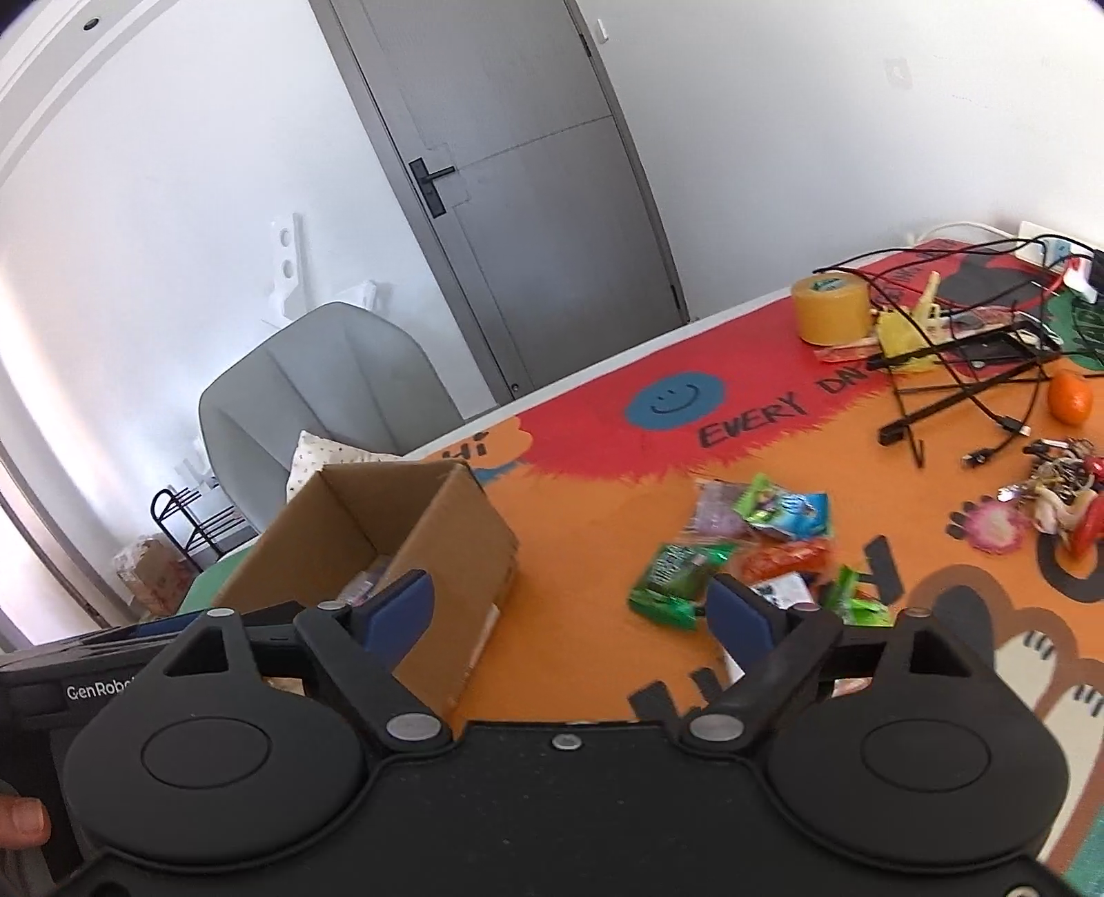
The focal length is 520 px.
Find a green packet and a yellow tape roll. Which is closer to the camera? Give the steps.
Green packet: pixel (668, 590), depth ~ 26.5 cm
Yellow tape roll: pixel (833, 303), depth ~ 41.8 cm
Compare the depths: 26.5 < 41.8
Answer: green packet
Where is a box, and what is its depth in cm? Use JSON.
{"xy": [346, 506], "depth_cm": 39.6}
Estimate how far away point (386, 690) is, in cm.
6.4
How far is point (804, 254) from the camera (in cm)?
105.4
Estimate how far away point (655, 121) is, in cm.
141.0
